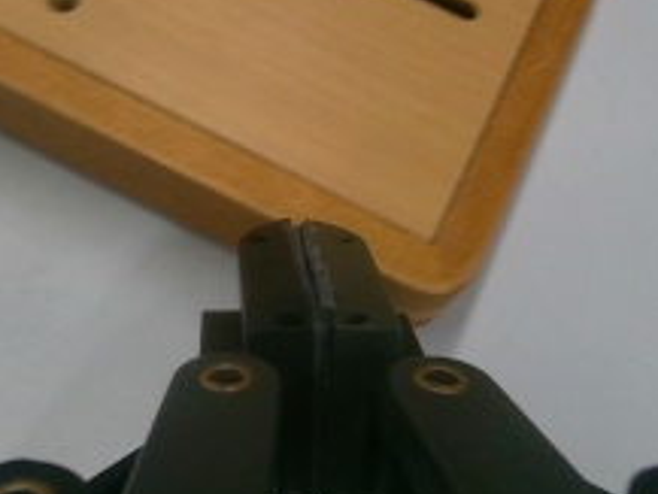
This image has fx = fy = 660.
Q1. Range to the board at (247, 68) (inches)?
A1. 4.6 in

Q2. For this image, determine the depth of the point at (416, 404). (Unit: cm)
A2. 7.2 cm

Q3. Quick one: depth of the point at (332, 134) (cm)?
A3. 11.4 cm

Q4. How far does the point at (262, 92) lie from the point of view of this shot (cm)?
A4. 11.5 cm

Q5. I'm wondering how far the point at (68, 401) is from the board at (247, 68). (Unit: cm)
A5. 6.6 cm

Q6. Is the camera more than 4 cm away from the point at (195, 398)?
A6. yes

